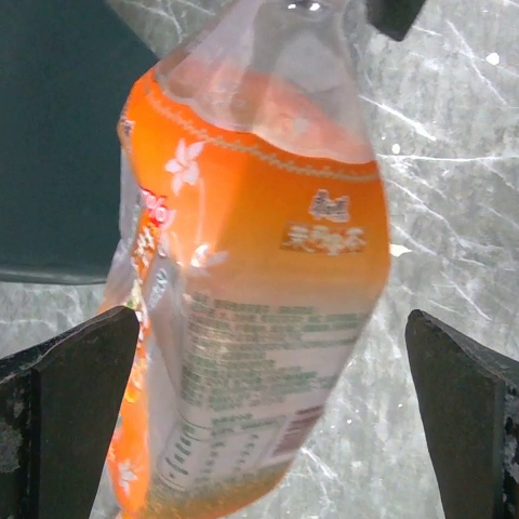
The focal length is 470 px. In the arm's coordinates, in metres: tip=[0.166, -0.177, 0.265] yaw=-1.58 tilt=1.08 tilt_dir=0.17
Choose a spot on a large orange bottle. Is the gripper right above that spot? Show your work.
Large orange bottle: pixel (250, 273)
Where the gripper would land: (269, 317)
Offset right in the picture: about 0.013 m (measured parallel to the ground, though from here the point appears left of the landing spot)
Offset up in the picture: about 0.007 m
Picture right, in the arm's axes = (cos(yaw), sin(yaw)) = (cos(-1.58), sin(-1.58)) = (-0.009, -1.000)
Picture up, in the arm's axes = (-sin(yaw), cos(yaw)) = (1.000, -0.009)
Move = offset right * picture right + offset up * picture up = 0.013 * (-0.009, -1.000) + 0.007 * (1.000, -0.009) = (0.007, -0.013) m
New position = tip + move = (0.166, -0.177) + (0.007, -0.013) = (0.173, -0.190) m
Length of the move = sqrt(0.007^2 + (-0.013)^2) = 0.015 m
Lined up (within 0.02 m)? 0.015 < 0.02, so yes
